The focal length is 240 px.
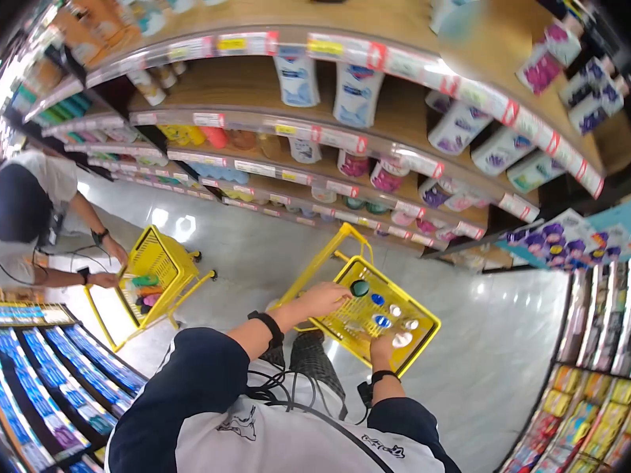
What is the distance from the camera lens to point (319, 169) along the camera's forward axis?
690mm

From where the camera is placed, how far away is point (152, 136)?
65.5 cm

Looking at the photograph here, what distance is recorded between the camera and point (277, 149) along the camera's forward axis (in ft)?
2.180

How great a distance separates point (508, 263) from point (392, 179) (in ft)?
2.823

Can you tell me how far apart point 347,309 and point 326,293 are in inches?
21.93

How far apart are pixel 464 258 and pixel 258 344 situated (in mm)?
1198

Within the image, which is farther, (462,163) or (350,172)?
(350,172)

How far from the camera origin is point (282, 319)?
43.4cm

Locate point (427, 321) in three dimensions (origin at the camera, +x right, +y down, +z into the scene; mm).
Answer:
(439, 328, 837)

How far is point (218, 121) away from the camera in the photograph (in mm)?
492

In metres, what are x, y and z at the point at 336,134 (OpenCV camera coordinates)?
(0.041, -0.202, 0.448)

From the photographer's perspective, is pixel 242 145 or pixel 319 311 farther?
pixel 242 145

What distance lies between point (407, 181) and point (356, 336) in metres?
0.658

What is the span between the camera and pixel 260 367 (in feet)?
1.647

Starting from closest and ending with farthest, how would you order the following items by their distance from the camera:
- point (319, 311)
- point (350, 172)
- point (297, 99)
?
point (297, 99) < point (319, 311) < point (350, 172)

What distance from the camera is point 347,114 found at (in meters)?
0.407

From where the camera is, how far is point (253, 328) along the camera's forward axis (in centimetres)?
38.6

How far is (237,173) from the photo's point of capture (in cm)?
90.8

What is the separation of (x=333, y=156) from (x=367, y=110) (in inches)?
12.16

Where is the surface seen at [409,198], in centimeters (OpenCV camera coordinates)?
(29.0, -12.0, 70.9)

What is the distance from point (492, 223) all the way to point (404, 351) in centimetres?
58.4

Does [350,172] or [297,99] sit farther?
[350,172]

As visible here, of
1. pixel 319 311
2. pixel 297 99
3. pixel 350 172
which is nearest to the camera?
pixel 297 99
